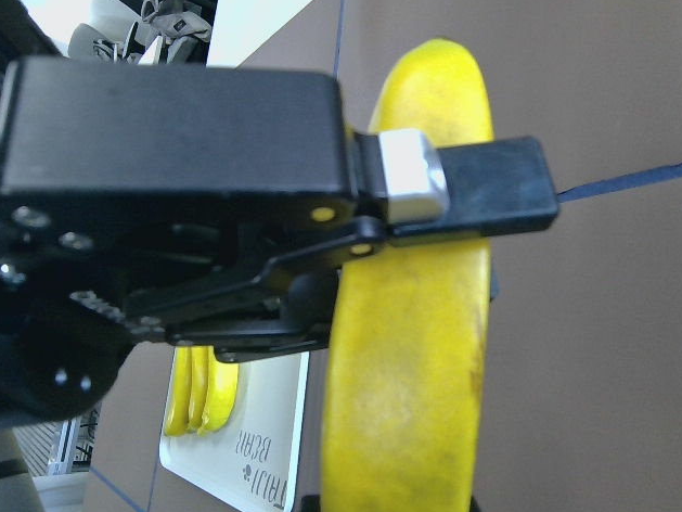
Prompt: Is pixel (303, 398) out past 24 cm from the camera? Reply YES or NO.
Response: YES

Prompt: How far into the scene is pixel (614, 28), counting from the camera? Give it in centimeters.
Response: 35.7 cm

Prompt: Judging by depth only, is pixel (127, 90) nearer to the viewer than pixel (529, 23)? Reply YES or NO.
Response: YES

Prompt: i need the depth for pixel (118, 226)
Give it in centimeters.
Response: 10.4 cm

